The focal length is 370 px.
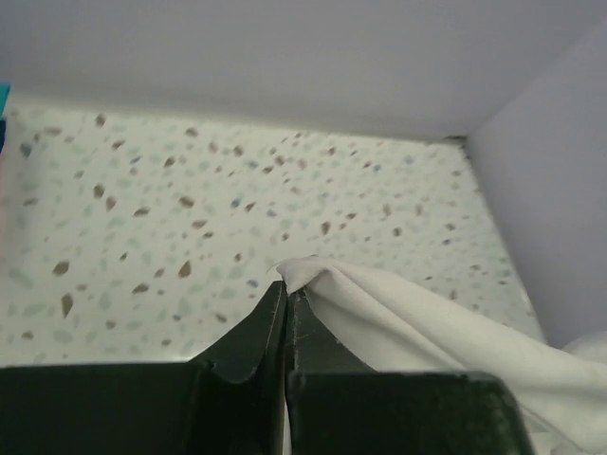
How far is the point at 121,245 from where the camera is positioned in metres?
0.469

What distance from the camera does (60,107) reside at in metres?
0.520

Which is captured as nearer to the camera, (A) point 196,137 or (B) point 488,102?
(A) point 196,137

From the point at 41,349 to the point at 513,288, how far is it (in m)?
0.753

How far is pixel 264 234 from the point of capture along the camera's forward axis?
554 mm

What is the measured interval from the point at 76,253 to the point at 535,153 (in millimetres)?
823

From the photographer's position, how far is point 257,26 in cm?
50.3

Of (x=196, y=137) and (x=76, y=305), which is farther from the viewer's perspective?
(x=196, y=137)

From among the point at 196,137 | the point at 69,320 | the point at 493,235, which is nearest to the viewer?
the point at 69,320

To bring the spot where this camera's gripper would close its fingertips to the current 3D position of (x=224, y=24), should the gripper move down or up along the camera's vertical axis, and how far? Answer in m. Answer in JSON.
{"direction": "up", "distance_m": 0.300}

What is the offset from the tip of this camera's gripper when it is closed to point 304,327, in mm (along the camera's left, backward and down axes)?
(-7, 51, 1)

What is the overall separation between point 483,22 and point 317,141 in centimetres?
32.6

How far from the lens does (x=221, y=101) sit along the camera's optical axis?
61.1cm

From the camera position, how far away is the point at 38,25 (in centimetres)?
44.0

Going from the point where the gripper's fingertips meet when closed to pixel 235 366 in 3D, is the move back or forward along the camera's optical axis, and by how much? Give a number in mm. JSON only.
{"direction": "back", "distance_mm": 76}

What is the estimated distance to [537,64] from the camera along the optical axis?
2.299 feet

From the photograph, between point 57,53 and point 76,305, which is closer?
point 76,305

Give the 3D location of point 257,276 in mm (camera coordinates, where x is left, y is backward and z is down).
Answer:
(73, -522, 64)

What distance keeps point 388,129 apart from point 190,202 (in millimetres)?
443

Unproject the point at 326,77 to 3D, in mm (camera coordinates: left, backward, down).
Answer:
(-28, -615, -256)

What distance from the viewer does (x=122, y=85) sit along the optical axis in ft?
1.776

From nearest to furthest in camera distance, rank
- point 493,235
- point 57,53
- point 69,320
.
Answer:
point 69,320 → point 57,53 → point 493,235

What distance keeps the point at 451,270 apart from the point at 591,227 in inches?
10.24

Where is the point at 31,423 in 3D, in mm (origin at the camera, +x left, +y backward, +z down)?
(23, -30, 16)

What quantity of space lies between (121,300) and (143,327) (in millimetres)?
42

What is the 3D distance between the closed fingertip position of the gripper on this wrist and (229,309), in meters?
0.360

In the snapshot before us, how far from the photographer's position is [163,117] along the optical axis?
1.900 feet
